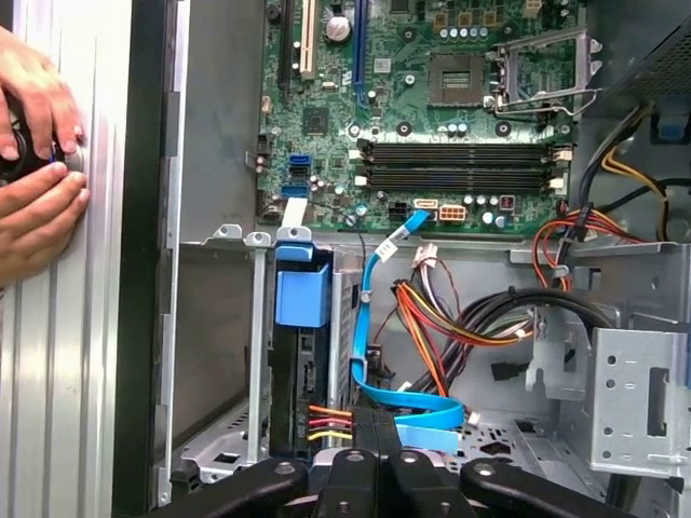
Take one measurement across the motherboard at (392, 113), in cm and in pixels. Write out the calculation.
True size ≈ 24.3 cm
Edge pixels: (262, 110), (575, 119)
Apparent size = √((575 - 262)² + (119 - 110)²) = 313 px
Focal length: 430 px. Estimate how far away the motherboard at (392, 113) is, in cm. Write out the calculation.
Distance from the camera = focal length · true size / apparent size = 430 · 24.3 / 313 = 33.4 cm
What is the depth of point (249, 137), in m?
0.347
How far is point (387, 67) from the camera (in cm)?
34.0
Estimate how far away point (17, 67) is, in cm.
35.5
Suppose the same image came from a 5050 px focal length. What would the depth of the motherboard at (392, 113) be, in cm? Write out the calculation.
Distance from the camera = focal length · true size / apparent size = 5050 · 24.3 / 313 = 392.1 cm
